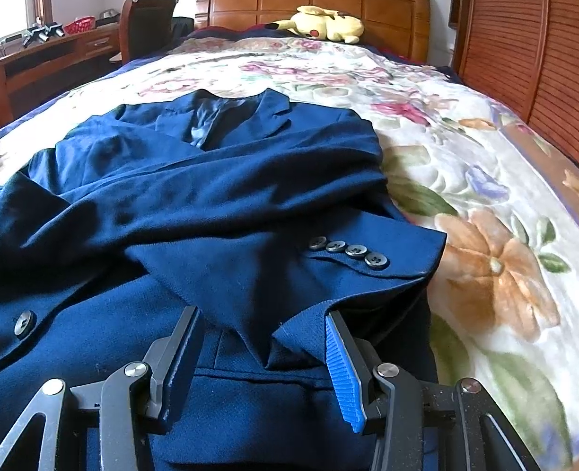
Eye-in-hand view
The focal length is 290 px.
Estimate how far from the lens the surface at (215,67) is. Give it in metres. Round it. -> 0.78 m or so.
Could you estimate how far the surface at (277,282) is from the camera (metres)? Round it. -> 0.16 m from the camera.
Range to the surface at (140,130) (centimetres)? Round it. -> About 31 cm.
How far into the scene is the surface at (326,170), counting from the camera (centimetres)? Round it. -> Around 23 cm.
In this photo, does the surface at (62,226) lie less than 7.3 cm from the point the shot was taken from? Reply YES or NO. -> NO
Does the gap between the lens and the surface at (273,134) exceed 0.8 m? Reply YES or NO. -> NO
